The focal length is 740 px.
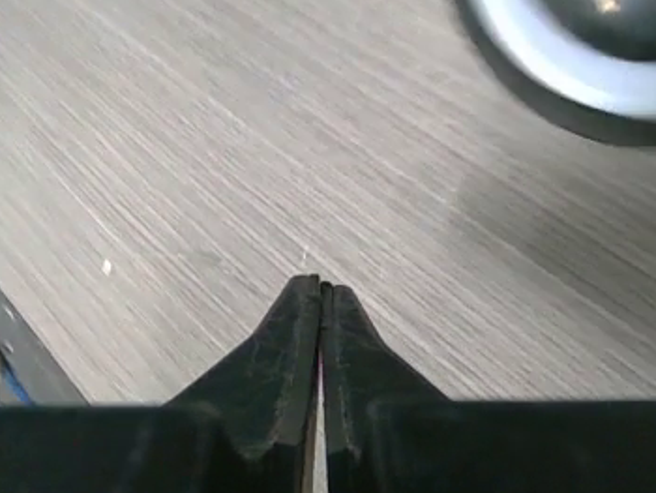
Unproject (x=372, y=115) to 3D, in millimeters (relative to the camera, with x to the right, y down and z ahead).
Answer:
(11, -33, 180)

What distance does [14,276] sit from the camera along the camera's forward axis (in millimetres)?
398

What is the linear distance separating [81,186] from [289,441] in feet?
0.840

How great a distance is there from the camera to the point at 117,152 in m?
0.275

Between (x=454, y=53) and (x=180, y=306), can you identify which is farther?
(x=180, y=306)

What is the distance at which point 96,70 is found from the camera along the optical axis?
0.875 ft

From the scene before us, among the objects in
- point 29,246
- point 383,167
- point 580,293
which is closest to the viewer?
point 580,293

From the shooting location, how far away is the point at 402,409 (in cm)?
3.6

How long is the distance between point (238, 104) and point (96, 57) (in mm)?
81

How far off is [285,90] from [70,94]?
0.418 feet

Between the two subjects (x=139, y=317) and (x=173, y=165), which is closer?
(x=173, y=165)

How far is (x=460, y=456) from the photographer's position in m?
0.034

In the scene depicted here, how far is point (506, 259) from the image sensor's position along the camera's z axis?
167 mm

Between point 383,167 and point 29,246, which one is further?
point 29,246

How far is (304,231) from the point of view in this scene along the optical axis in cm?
21.3

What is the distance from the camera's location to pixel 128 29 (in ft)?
0.797

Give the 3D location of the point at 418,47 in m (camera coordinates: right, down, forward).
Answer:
(0.021, -0.045, 0.163)

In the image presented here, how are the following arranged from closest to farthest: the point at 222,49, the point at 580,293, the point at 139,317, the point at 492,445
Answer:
1. the point at 492,445
2. the point at 580,293
3. the point at 222,49
4. the point at 139,317

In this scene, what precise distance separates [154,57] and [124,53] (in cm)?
1.9

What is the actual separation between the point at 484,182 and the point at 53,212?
235mm

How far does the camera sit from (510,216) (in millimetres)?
162

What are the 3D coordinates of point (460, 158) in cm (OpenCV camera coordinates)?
(3.0, -2.0, 16.6)

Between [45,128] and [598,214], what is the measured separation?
0.803 feet
